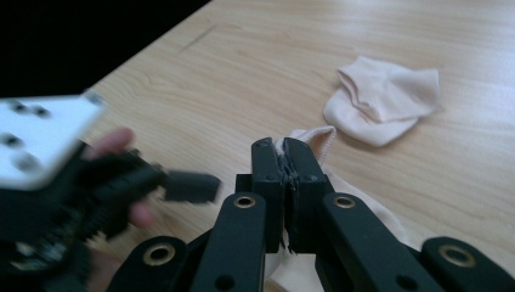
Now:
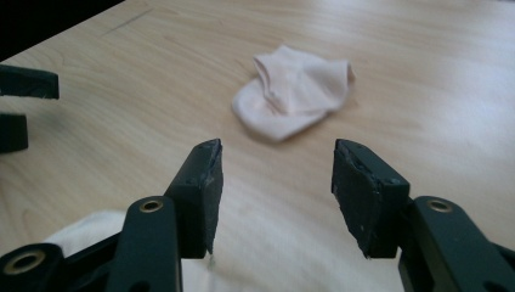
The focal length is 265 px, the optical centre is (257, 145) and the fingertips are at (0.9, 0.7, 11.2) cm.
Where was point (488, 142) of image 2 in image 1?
out of view
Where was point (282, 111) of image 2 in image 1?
[375, 119]
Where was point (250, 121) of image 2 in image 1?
[351, 130]
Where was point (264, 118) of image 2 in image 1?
[361, 127]
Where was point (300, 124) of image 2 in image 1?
[399, 131]
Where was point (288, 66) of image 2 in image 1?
[373, 76]
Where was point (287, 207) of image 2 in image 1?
[400, 204]
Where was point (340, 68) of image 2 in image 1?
[430, 77]
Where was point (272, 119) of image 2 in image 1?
[369, 127]
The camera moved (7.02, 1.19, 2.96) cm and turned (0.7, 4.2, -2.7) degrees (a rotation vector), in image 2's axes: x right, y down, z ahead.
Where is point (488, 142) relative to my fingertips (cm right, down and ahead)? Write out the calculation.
In image 1: out of view, so can't triangulate
Depth by eye ≈ 18.7 cm
Right of the camera ≈ 16.5 cm
Down from the camera ≈ -0.2 cm
Offset = (right, down, depth) - fingertips = (16.5, -0.2, 18.7) - (0.9, 0.7, 11.2) = (15.6, -0.9, 7.5) cm
If I closed now, would that point be between the fingertips? no
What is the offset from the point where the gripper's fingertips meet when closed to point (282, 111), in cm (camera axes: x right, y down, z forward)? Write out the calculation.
In image 1: (375, 119)
Lens distortion: small
Without the rotation = (375, 119) rotated by (-0.7, -4.2, 2.7) degrees = (353, 128)
Disparity in x = 353 - 282 = 71 px
Pixels from centre = 353 - 257 = 96 px
Depth = (focal length · move right - pixels from centre · move ahead) / disparity = (265 · 7.02 - 96 · 2.96) / 71 = (1860.3 - 284.16) / 71 = 1576.14 / 71 = 22.2 cm
Right of the camera = (x - centre x) · depth / focal length = (282 - 257) · 22.2 / 265 = 2.1 cm
Down from the camera = (y - centre y) · depth / focal length = (111 - 145) · 22.2 / 265 = -2.8 cm
Offset = (right, down, depth) - fingertips = (2.1, -2.8, 22.2) - (0.9, 0.7, 11.2) = (1.2, -3.5, 11.0) cm
If I closed now, would that point be between the fingertips? no
